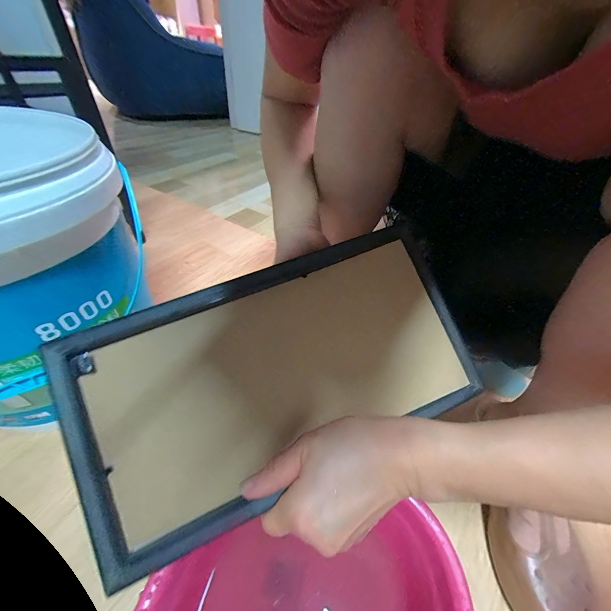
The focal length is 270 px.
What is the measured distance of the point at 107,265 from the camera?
33.2 cm

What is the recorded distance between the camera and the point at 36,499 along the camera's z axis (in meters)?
0.340

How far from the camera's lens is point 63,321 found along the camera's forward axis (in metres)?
0.306

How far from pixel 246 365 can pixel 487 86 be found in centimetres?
26.8

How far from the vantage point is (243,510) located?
20.4cm

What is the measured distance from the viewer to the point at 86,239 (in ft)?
0.952

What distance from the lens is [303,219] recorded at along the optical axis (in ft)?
1.071

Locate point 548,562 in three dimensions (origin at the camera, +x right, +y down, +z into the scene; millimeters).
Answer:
(269, 285, 300)

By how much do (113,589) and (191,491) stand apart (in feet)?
0.221

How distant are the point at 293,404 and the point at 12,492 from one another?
1.342 feet

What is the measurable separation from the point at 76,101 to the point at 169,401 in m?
0.726

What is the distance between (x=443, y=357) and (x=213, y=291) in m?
0.213

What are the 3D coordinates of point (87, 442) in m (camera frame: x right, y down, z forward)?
(-0.162, 0.102, 0.202)

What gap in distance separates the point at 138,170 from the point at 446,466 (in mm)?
1322

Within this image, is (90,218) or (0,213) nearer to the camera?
(0,213)

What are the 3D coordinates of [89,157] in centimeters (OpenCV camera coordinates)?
(-22.5, -15.5, 28.3)

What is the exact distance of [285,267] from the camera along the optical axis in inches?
9.61

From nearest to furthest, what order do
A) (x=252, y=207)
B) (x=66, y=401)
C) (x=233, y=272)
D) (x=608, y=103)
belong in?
(x=608, y=103), (x=66, y=401), (x=233, y=272), (x=252, y=207)

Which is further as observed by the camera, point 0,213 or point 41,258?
point 41,258

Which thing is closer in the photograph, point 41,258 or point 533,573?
point 41,258

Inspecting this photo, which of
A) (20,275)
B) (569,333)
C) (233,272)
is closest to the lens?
(569,333)

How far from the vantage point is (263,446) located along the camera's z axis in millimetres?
221

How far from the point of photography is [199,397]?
0.220m
